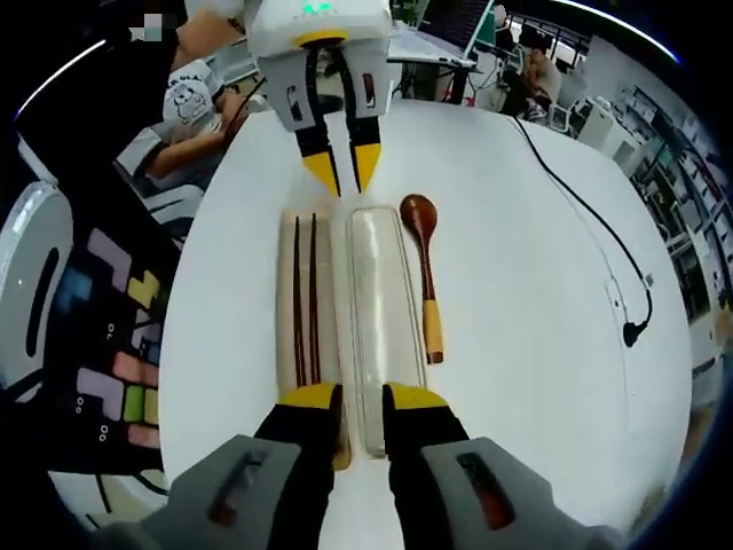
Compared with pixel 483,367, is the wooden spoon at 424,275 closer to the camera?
No
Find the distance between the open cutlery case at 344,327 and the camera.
20.1 centimetres
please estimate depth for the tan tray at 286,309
20.5 centimetres
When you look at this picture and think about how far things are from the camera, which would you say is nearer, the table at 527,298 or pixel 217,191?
The table at 527,298
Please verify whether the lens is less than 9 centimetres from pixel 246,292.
No
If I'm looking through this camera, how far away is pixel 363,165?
17.8 centimetres
